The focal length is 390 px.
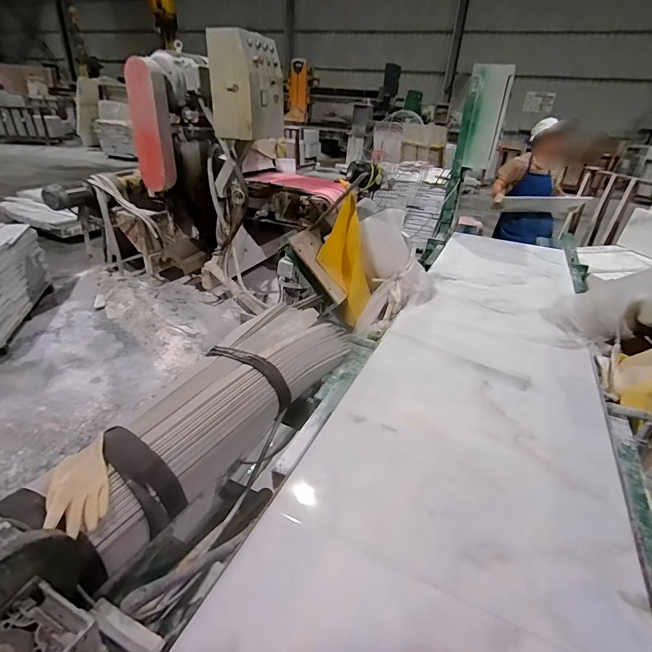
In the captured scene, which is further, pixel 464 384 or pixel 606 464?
pixel 464 384

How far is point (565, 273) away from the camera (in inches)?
70.71

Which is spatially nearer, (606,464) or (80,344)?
(606,464)

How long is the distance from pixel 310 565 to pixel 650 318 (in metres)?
1.19

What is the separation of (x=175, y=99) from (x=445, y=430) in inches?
98.47

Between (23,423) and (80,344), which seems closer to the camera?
(23,423)

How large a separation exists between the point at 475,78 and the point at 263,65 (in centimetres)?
115.3

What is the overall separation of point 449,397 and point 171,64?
244.1 centimetres

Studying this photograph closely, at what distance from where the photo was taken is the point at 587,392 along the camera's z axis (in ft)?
3.39

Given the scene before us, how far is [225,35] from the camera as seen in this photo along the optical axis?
6.672 ft

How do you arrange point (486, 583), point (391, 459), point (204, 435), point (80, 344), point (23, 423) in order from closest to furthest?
point (486, 583)
point (391, 459)
point (204, 435)
point (23, 423)
point (80, 344)

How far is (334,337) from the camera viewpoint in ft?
4.22

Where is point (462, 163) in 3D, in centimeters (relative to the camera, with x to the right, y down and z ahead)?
(75.9, -90.9, 220.2)

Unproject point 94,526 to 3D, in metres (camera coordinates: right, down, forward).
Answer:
(-0.440, 0.380, 0.750)

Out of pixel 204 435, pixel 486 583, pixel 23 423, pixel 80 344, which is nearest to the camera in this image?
pixel 486 583

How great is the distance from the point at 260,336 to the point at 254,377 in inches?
7.43

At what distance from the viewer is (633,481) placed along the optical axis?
0.82 meters

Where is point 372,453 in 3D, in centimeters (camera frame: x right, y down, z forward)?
(9.6, 26.5, 82.1)

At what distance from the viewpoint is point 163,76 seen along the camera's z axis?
228.0 centimetres

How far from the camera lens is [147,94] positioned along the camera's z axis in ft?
7.42

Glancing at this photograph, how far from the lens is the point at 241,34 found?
2.07 m

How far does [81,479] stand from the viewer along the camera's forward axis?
2.622 feet

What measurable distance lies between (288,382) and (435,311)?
25.72 inches
